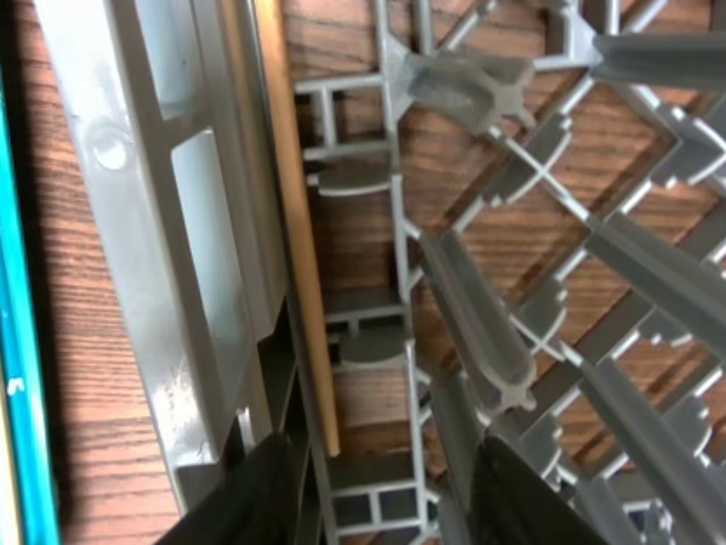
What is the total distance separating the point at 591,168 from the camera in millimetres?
179

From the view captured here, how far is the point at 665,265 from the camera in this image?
0.135 metres

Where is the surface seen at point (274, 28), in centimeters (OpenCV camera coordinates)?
(-2.2, -6.1, 13.9)

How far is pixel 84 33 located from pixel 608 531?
220mm

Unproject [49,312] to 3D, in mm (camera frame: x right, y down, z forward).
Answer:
(-106, 14, 195)

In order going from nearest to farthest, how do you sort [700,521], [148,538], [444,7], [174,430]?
[174,430], [700,521], [444,7], [148,538]

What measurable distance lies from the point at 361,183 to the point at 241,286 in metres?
0.049

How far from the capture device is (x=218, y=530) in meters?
0.064

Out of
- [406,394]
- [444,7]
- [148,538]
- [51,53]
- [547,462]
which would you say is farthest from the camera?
[148,538]

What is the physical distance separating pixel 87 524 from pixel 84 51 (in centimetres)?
22.0

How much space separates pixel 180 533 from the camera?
63mm

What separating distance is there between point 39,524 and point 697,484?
0.736 ft

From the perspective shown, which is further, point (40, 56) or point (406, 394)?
point (406, 394)

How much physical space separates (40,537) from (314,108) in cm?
19.1

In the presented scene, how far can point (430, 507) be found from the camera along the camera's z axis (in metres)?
0.214

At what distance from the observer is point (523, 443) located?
0.641 ft

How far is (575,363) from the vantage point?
0.630 feet

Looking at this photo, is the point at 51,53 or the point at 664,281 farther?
the point at 664,281

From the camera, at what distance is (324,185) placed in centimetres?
15.3

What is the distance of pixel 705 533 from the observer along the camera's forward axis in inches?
4.97

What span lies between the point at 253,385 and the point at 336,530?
0.378 feet

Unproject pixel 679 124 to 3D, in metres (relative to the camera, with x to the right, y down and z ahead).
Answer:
(0.092, -0.043, 0.159)

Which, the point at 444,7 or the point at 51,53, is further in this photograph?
the point at 444,7
